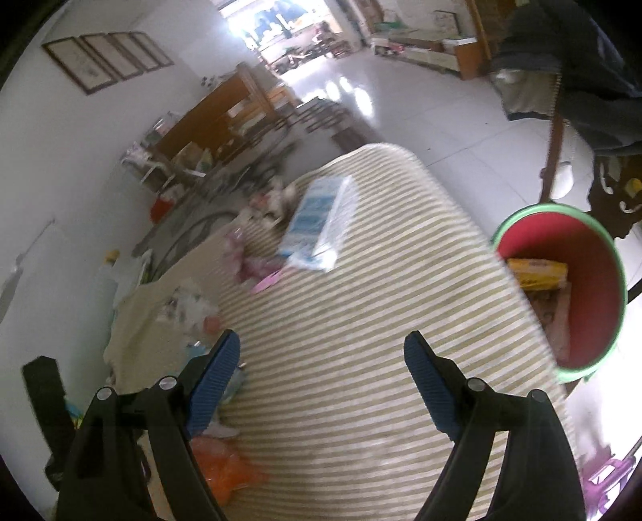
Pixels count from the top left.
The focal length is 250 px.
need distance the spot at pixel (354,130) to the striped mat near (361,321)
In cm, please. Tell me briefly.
Estimated: 33.8 centimeters.
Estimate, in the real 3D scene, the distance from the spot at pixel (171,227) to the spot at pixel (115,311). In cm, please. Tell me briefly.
I get 34.5 centimeters.
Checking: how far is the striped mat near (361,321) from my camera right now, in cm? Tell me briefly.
Depth: 22.3 centimeters.
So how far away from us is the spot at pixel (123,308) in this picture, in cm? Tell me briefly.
I'd say 48.8 centimeters.
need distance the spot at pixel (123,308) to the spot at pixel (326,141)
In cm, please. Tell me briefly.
63.4 centimeters or so.
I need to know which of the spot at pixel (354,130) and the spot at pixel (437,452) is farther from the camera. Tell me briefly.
The spot at pixel (354,130) is deeper.
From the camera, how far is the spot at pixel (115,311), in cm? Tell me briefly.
Its depth is about 57.6 centimeters.
